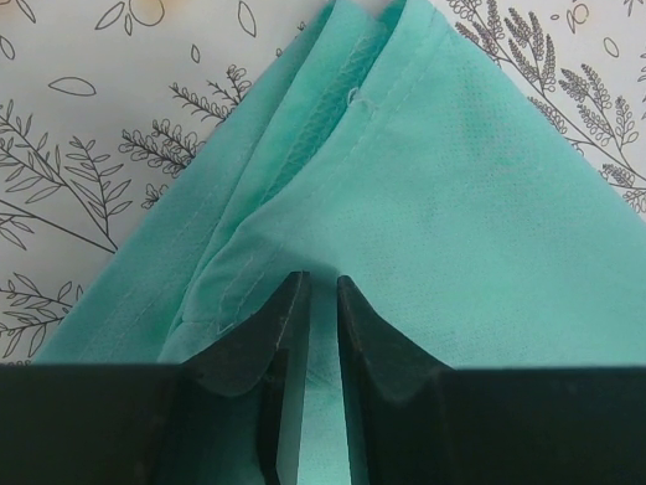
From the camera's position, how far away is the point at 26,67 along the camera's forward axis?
125 mm

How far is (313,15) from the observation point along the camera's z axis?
138 millimetres

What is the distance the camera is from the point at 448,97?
15.1 cm

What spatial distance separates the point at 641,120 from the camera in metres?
0.169

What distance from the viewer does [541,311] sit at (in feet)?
0.575

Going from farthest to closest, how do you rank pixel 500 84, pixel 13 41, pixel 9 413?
pixel 500 84 → pixel 13 41 → pixel 9 413

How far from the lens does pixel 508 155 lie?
15.9 cm

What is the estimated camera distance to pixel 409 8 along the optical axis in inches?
5.51

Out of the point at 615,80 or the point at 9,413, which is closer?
the point at 9,413

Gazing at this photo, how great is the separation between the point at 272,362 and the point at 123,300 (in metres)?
0.079

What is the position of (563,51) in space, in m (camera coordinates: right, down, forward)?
(0.080, -0.063, 0.157)

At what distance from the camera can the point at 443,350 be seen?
0.558 feet

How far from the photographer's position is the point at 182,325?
14.8cm

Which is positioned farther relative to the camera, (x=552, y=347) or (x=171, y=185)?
(x=552, y=347)

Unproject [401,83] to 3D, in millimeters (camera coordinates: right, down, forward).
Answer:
(24, -48, 147)

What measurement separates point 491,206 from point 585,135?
0.042 meters

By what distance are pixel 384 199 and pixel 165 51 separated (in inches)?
3.07

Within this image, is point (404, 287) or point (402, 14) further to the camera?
point (404, 287)

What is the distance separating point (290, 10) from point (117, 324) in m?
0.104

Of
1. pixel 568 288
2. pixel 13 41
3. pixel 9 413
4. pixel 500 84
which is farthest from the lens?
pixel 568 288

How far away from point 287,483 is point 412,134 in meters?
0.105

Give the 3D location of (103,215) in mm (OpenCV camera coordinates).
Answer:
(-62, -8, 137)

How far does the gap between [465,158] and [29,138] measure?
129 millimetres
